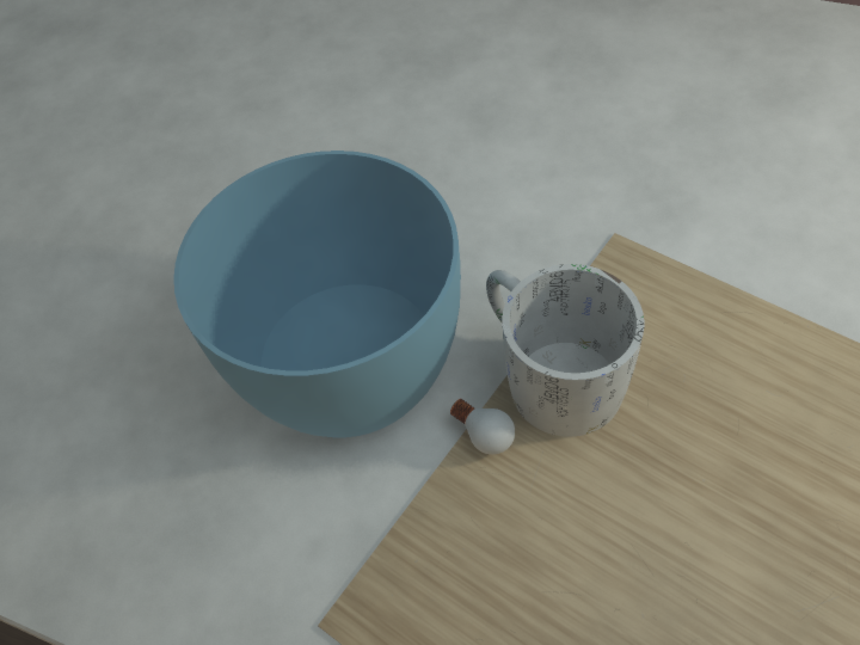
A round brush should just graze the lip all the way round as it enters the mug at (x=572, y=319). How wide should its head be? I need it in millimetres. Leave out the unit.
80
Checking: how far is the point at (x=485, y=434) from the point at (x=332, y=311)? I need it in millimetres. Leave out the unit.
173
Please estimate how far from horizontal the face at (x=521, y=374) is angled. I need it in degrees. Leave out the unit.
89
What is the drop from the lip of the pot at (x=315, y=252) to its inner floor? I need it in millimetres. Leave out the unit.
122
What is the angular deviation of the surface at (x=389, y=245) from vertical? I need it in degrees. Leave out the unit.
13
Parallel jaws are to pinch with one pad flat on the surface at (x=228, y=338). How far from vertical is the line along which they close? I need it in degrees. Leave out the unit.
76
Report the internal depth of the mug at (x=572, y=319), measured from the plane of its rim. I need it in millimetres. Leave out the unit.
82
